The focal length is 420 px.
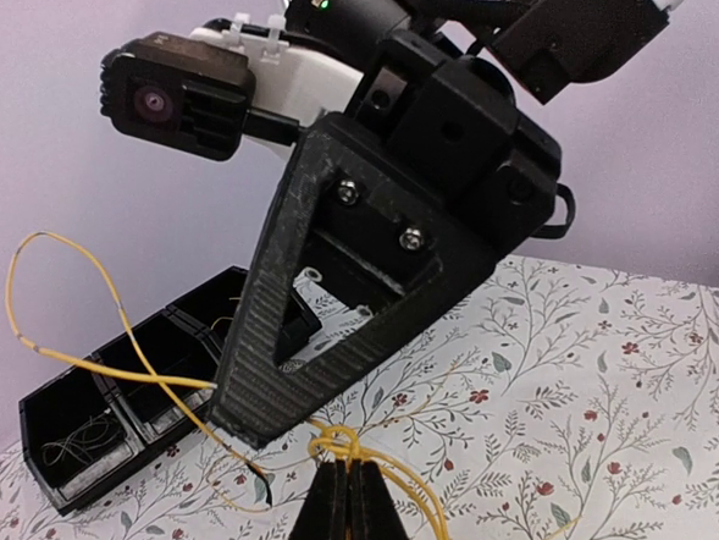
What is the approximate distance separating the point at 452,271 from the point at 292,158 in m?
0.05

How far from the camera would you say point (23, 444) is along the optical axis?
0.30 metres

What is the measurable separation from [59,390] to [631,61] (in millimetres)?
801

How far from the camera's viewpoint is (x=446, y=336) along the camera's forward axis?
0.45 meters

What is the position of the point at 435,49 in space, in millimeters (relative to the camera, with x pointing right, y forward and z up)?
(22, 106, 63)

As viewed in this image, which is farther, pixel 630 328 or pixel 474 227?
pixel 630 328

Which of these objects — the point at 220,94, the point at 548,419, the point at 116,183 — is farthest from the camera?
the point at 116,183

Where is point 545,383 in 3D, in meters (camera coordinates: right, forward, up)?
(0.172, 0.350, -0.104)

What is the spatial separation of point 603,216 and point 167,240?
642mm

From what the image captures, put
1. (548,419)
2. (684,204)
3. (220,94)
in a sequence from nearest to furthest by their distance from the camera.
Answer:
(220,94) < (548,419) < (684,204)

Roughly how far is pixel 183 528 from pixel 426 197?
1.129ft

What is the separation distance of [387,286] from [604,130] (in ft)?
1.56

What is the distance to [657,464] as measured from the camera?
23.4 centimetres

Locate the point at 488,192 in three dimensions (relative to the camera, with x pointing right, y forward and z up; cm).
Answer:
(3.4, 10.6, 2.0)

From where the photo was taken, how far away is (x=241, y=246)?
0.70m

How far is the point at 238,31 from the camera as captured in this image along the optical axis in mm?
123

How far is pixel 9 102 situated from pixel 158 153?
24.9cm

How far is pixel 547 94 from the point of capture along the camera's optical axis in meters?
0.15

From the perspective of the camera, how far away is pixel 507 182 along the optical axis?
10.2 cm

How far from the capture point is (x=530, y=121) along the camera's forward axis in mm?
109

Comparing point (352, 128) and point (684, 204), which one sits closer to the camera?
point (352, 128)

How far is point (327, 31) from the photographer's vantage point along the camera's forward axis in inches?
6.57

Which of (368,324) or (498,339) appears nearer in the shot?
(368,324)
